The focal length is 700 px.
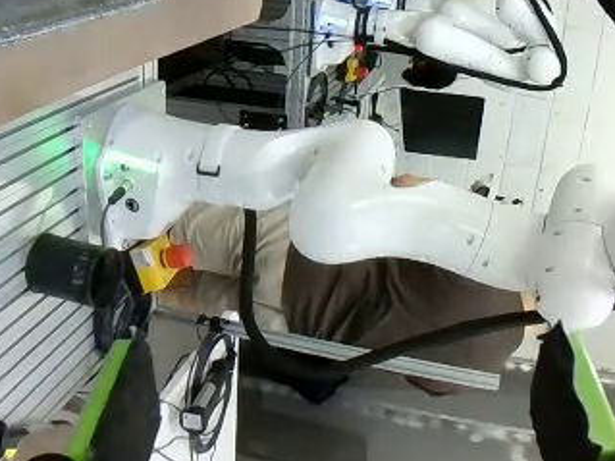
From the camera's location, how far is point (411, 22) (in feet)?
6.600

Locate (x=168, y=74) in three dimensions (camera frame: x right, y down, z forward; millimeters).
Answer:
(-475, -529, 2313)

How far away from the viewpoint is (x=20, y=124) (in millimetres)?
770

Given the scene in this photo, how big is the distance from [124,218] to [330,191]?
31.9 centimetres

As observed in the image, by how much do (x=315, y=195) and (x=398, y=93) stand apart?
6.880ft

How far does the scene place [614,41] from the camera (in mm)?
3228

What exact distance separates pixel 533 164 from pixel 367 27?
75.26 inches

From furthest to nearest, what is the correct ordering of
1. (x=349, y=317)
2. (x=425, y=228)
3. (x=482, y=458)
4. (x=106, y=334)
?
(x=482, y=458) → (x=349, y=317) → (x=106, y=334) → (x=425, y=228)

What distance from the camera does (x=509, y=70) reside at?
2001 mm

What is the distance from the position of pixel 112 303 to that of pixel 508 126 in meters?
3.030

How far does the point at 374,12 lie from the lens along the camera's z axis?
6.752 feet

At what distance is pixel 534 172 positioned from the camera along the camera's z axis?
3637 millimetres

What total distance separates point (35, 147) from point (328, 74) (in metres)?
1.543

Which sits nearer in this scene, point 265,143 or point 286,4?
point 265,143

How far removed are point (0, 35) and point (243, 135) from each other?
0.563 meters

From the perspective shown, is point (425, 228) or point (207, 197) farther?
point (207, 197)

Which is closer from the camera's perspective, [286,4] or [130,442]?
[130,442]

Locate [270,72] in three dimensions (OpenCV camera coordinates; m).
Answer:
(-0.120, -0.518, 2.255)

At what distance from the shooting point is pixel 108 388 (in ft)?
0.399

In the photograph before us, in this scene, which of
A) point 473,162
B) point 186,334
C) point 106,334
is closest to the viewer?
point 106,334

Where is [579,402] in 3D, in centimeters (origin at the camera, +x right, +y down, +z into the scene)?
(4.8, 3.1, 11.5)

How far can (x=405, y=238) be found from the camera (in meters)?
0.855

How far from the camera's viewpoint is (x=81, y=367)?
1.023m
